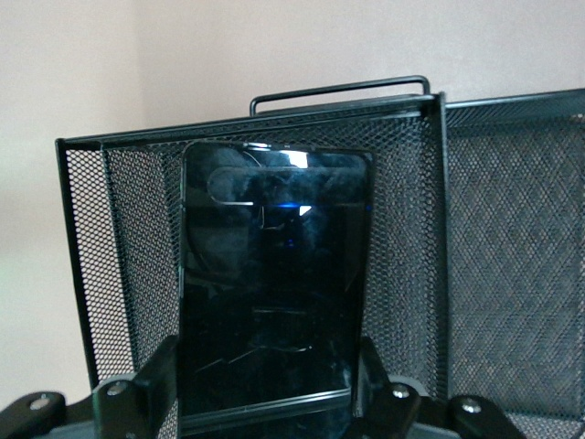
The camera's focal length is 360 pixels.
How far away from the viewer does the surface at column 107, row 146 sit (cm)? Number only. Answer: 20.9
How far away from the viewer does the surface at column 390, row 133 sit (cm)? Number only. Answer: 18.6
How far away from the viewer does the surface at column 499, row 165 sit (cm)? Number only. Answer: 27.7
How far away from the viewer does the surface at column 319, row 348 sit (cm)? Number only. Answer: 13.7
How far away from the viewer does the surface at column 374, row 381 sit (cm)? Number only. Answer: 11.8
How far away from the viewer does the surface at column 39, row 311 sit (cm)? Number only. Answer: 41.2
